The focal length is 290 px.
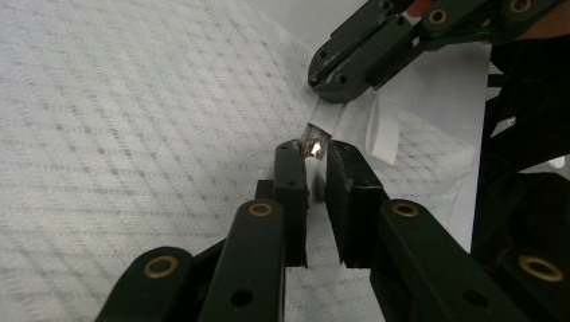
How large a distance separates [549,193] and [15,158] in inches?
12.56

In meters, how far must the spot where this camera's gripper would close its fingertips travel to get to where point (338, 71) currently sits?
0.04

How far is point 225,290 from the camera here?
0.159 feet

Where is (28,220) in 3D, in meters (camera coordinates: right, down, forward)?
(-0.069, 0.016, 0.078)

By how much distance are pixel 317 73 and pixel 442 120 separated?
0.09 metres

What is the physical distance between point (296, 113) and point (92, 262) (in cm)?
8.7

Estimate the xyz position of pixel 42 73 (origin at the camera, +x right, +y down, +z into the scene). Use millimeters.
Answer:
(-75, -27, 90)

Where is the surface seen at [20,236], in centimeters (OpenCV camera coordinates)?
(-7.0, 2.0, 7.7)

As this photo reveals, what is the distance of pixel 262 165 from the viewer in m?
0.11

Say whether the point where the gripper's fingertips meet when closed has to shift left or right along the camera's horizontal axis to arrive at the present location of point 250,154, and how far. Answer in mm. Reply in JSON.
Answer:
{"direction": "left", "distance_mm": 23}

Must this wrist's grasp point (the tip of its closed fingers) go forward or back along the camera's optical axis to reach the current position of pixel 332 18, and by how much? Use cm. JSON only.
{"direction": "forward", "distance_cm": 3.7}

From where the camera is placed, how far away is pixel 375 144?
0.393 feet

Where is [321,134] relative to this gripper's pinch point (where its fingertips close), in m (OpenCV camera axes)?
(0.006, -0.013, 0.013)

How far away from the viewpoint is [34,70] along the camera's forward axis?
3.50 inches

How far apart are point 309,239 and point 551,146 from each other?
268 mm

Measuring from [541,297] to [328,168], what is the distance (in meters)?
0.06

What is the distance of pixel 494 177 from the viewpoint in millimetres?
237

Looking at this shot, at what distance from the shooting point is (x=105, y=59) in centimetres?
9.8

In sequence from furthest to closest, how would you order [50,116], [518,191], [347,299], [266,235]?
[518,191], [347,299], [50,116], [266,235]

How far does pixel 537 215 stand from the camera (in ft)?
0.71

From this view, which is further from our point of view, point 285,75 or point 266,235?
point 285,75

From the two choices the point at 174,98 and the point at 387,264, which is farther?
the point at 174,98

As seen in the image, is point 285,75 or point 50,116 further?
point 285,75

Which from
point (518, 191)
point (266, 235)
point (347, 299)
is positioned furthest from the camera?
point (518, 191)

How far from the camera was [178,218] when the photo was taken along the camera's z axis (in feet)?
0.31

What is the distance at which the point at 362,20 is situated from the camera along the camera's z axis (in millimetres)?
113

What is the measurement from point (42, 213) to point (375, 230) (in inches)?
3.56
